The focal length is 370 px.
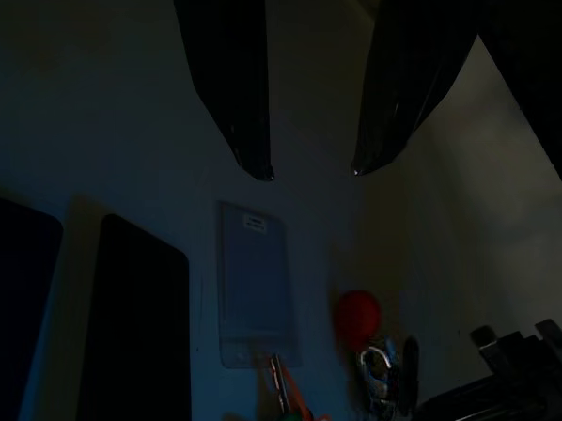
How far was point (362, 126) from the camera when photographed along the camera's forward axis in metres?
0.10

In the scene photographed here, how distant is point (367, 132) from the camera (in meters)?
0.09

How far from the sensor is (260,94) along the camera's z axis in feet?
0.25

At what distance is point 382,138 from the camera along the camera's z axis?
0.09 m

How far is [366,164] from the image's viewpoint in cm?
9.7
